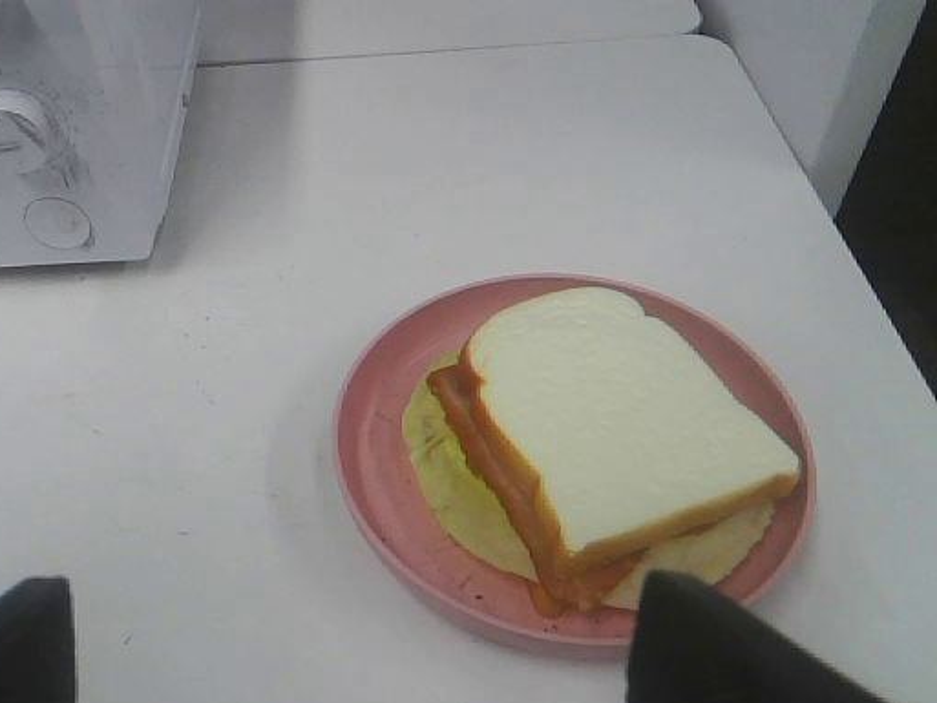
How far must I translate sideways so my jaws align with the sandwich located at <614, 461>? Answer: 111 mm right, approximately.
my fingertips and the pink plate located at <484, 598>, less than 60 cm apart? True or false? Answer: True.
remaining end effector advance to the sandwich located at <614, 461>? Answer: 234 mm more.
